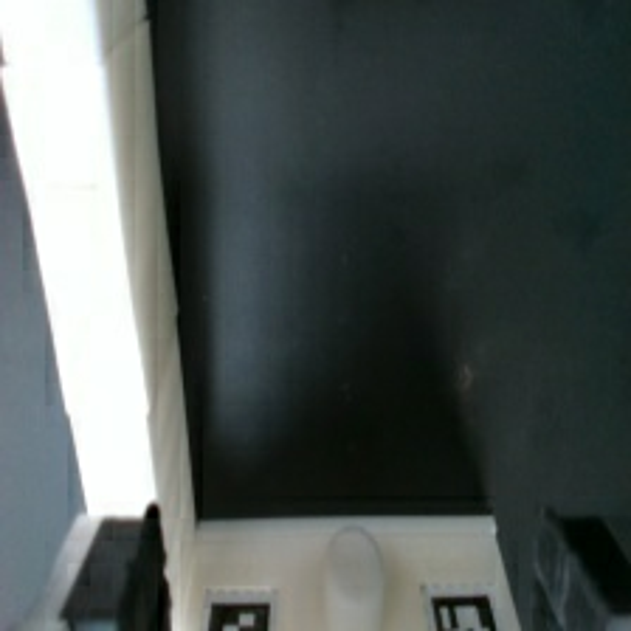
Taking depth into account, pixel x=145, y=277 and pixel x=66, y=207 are 0.8 inches apart.
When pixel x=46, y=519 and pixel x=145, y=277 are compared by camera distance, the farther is pixel x=46, y=519.
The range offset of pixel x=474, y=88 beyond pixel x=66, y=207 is 1.0 inches.
